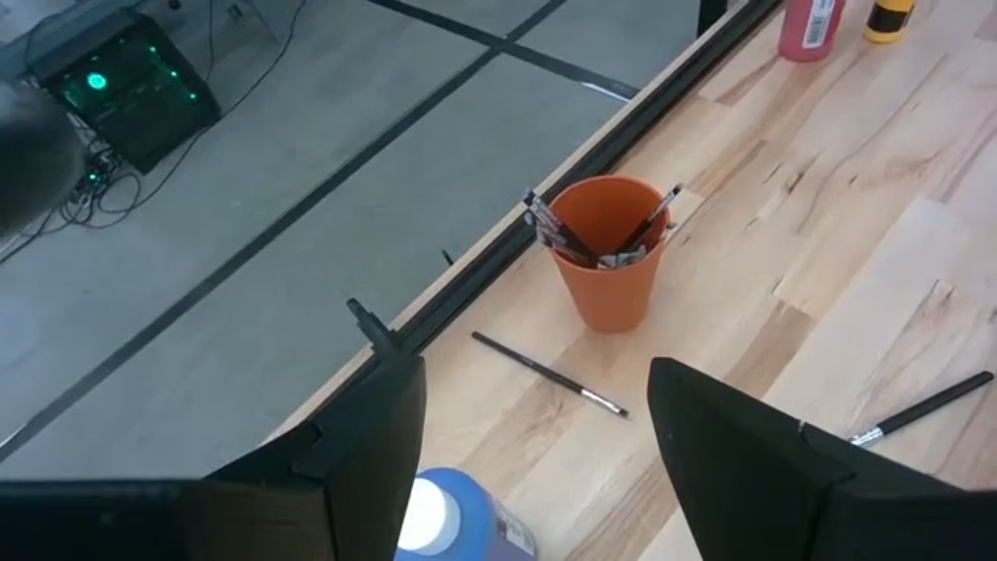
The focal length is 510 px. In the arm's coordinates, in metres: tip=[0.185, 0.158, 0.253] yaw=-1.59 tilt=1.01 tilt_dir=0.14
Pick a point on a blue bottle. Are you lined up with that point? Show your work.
Blue bottle: pixel (454, 522)
Where the gripper would land if lowered straight down: below the picture
Offset right in the picture ≈ -0.060 m
Offset up in the picture ≈ -0.004 m
Picture right, in the arm's axes = (cos(yaw), sin(yaw)) = (cos(-1.59), sin(-1.59)) = (-0.019, -1.000)
Picture up, in the arm's axes = (-sin(yaw), cos(yaw)) = (1.000, -0.019)
Move = offset right × picture right + offset up × picture up = -0.060 × (-0.019, -1.000) + (-0.004) × (1.000, -0.019) = (-0.003, 0.060) m
Goal = tip + move = (0.185, 0.158) + (-0.003, 0.060) = (0.182, 0.218) m
Length of the move = √((-0.003)² + 0.060²) = 0.060 m
Lined up (within 0.02 m)? 0.060 ≥ 0.02, so no
